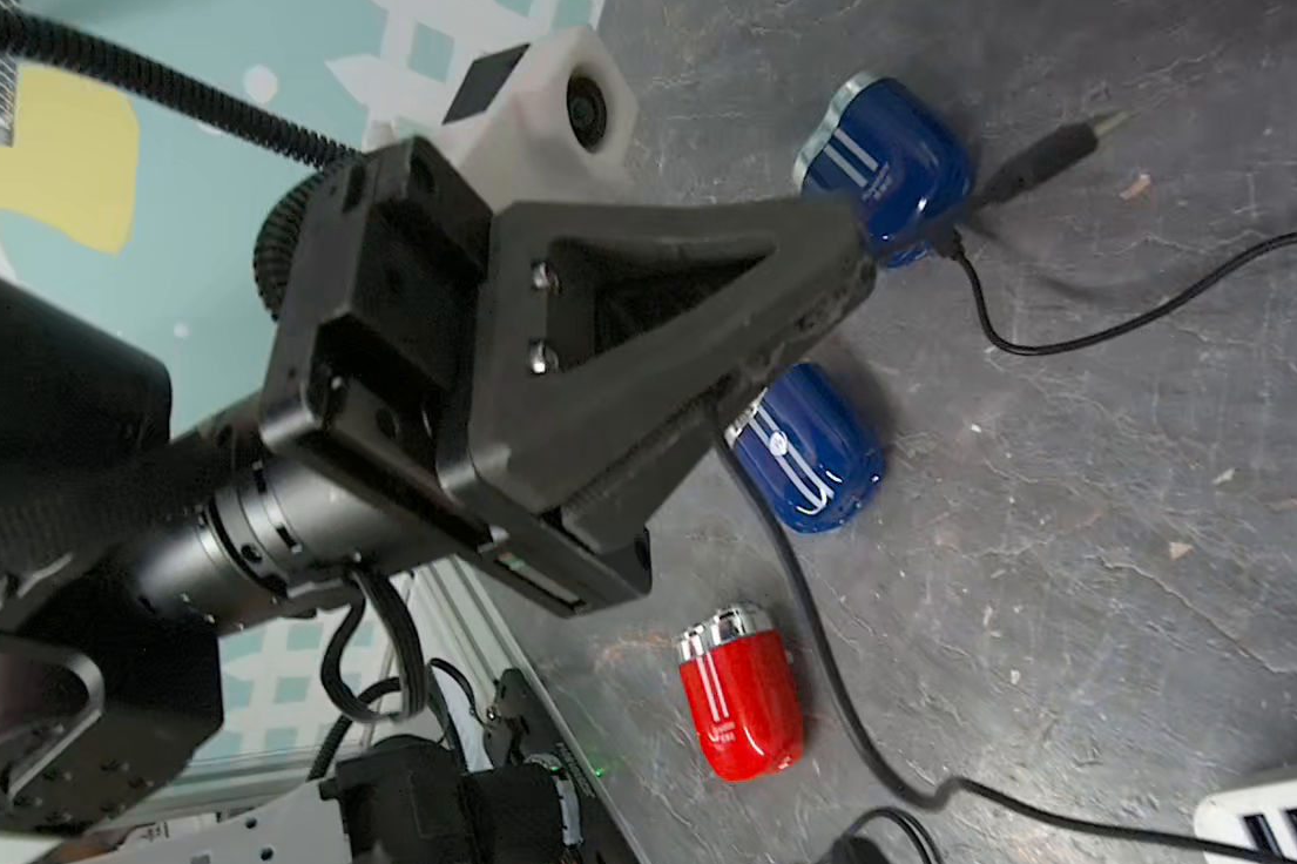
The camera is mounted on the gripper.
the red shaver depth = 353 millimetres.
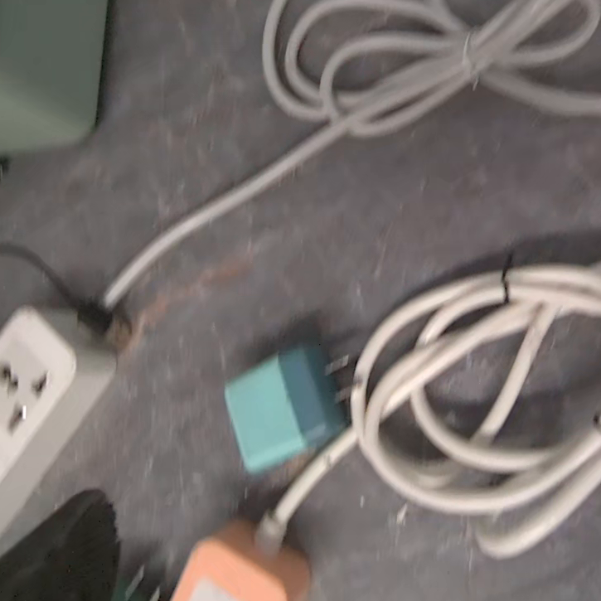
the teal adapter depth = 256 millimetres.
